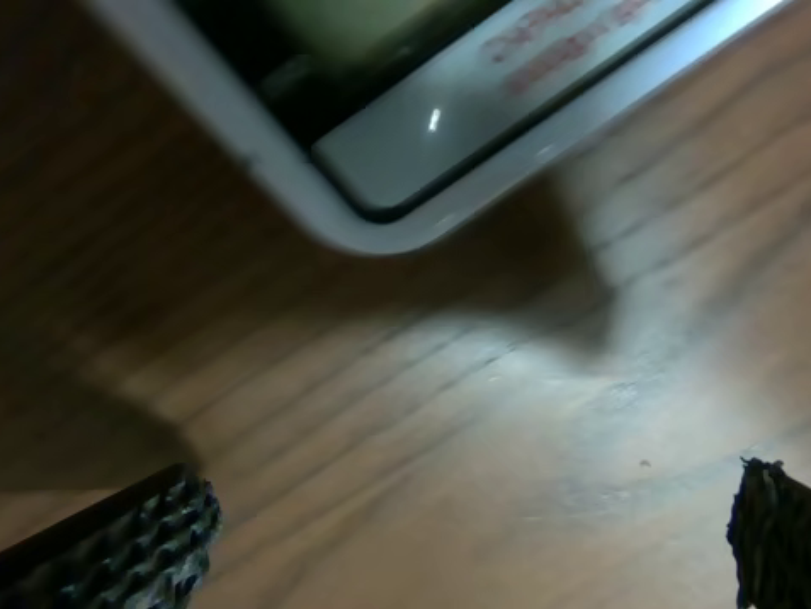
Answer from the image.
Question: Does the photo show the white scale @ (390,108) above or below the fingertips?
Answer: above

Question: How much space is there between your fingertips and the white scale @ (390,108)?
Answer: 0.066 m

